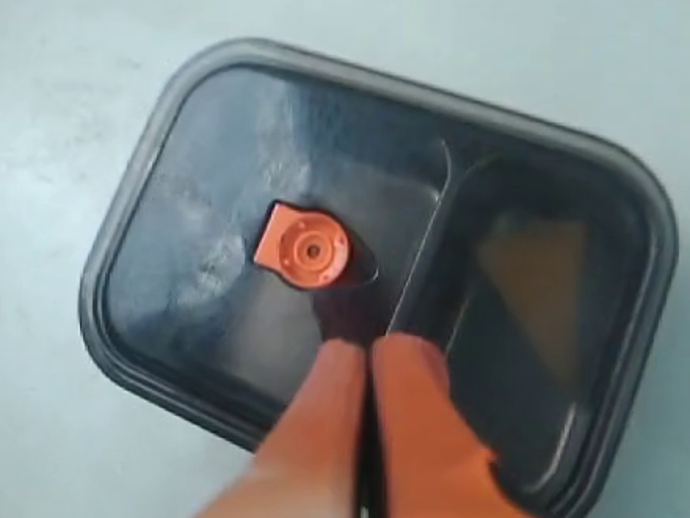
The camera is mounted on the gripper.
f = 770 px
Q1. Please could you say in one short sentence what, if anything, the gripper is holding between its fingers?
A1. The gripper does not appear to be holding anything between its fingers.

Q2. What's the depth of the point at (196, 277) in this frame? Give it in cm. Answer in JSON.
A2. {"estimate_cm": 39.1}

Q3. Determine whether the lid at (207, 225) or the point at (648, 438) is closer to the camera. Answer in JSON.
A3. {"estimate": "point at (648, 438)"}

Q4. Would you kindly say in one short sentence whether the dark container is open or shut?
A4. The dark container looks shut.

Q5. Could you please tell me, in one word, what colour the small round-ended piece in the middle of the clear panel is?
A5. Orange

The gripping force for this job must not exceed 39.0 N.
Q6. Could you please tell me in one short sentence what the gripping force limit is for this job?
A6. The gripping force limit is 39.0 N.

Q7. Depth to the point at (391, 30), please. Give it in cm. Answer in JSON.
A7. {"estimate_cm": 40.7}

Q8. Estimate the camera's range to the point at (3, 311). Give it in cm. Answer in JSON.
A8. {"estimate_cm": 43.1}

